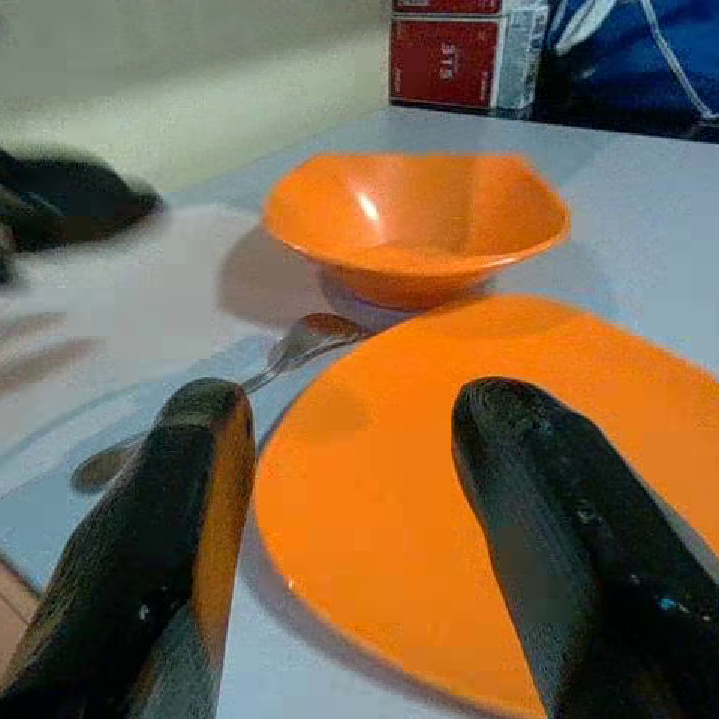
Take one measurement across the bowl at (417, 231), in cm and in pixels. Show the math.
Actual span: about 16.5 cm
Edges: (267, 229), (565, 233)
Span in the image = sqrt((565 - 267)^2 + (233 - 229)^2) = 298 px
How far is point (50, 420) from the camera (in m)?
0.289
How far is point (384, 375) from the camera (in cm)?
29.7
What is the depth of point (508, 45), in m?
0.733
